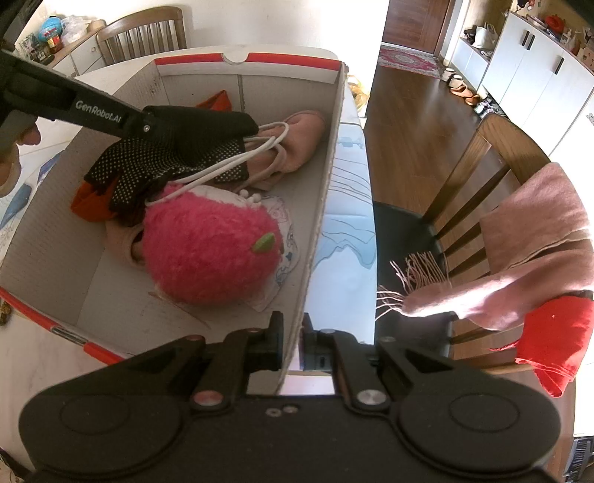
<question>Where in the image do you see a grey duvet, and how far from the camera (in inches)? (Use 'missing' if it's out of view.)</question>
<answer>missing</answer>
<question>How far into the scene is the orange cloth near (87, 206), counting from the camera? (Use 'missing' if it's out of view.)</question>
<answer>7.2 in</answer>
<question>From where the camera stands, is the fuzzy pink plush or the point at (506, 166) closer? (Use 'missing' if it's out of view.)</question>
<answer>the fuzzy pink plush</answer>
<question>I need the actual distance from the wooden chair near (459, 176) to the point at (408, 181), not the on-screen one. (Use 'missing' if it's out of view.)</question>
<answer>30.6 in</answer>
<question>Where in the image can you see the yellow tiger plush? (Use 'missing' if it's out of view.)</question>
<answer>missing</answer>
